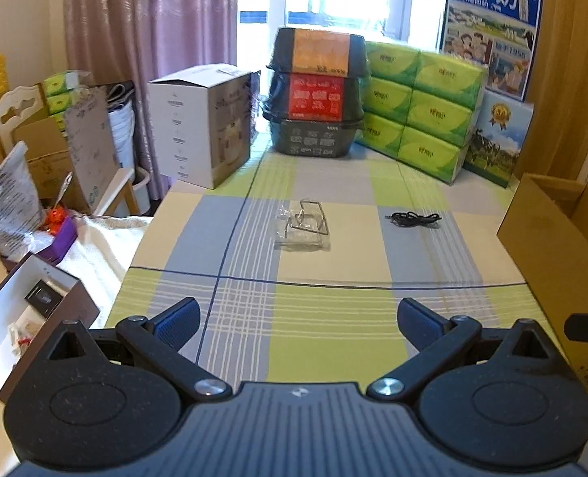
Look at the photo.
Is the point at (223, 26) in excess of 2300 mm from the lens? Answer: no
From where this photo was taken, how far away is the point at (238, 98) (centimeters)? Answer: Measured from the camera, the point at (238, 98) is 46.7 cm away.
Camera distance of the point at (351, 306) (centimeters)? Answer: Looking through the camera, the point at (351, 306) is about 34.3 cm away.
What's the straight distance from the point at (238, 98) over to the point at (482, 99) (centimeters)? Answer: The real-world distance between the point at (238, 98) and the point at (482, 99) is approximately 51.1 cm.
